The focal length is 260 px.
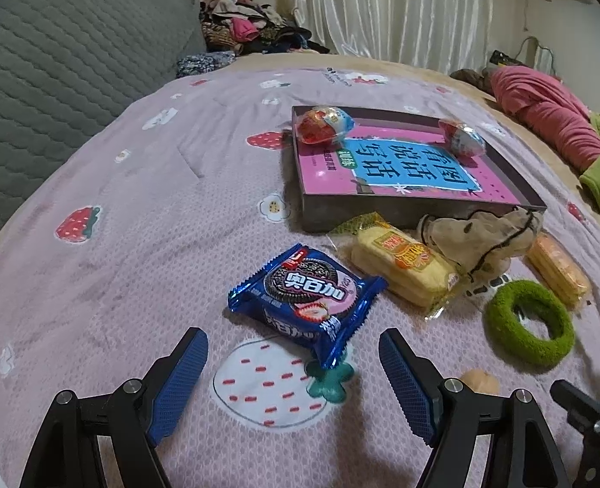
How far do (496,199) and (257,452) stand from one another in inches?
13.64

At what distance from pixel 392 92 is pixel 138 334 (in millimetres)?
656

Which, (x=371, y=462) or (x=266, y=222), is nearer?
(x=371, y=462)

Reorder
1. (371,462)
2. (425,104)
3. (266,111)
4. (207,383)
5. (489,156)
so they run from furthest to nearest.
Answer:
(425,104) → (266,111) → (489,156) → (207,383) → (371,462)

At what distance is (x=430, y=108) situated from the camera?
1.503 ft

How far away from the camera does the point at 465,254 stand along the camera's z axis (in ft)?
0.496

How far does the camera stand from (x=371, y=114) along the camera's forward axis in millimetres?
366

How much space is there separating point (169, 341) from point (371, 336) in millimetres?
121

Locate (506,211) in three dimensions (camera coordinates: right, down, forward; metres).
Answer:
(0.217, -0.037, 0.216)

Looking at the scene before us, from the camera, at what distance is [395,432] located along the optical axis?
0.342ft

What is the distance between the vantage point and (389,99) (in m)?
0.477

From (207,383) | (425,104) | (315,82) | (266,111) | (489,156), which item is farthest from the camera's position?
(315,82)

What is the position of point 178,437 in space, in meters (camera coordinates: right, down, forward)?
(-0.061, 0.096, 0.096)

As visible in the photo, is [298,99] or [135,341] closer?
[135,341]

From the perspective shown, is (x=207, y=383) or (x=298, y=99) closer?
(x=207, y=383)

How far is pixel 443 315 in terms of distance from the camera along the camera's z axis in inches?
6.14

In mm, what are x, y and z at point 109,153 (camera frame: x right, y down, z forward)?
(-291, -145, 315)

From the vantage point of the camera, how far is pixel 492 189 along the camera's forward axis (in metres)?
0.275

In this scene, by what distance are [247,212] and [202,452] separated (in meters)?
0.183

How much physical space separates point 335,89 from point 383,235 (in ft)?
1.523

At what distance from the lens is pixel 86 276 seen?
16.3 cm

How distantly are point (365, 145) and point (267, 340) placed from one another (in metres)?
0.284

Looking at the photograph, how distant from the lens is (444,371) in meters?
0.127
